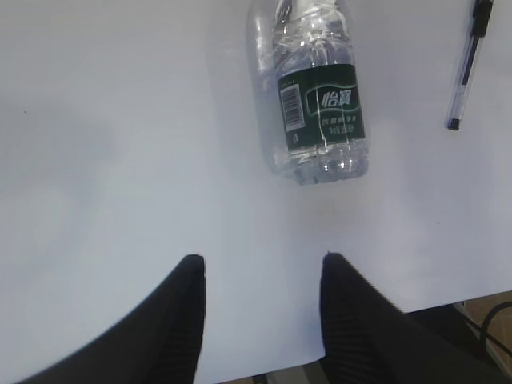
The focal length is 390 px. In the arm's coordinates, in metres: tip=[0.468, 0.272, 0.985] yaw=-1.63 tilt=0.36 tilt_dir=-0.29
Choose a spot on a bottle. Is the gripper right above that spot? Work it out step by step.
Bottle: at (314, 58)
Spot straight below the gripper: (238, 212)
Gap right in the image ~ 0.049 m
Gap up in the image ~ 0.115 m
Image right, in the arm's axes = (cos(yaw), sin(yaw)) = (cos(-1.63), sin(-1.63)) = (-0.059, -0.998)
Image up, in the arm's axes = (-sin(yaw), cos(yaw)) = (0.998, -0.059)
Move = gap right * image right + gap up * image up = 0.049 * (-0.059, -0.998) + 0.115 * (0.998, -0.059) = (0.112, -0.056) m
Target = tip + move = (0.468, 0.272) + (0.112, -0.056) = (0.580, 0.216) m
Length of the move = sqrt(0.112**2 + (-0.056)**2) = 0.125 m
Lined up (within 0.02 m)? 0.125 >= 0.02, so no
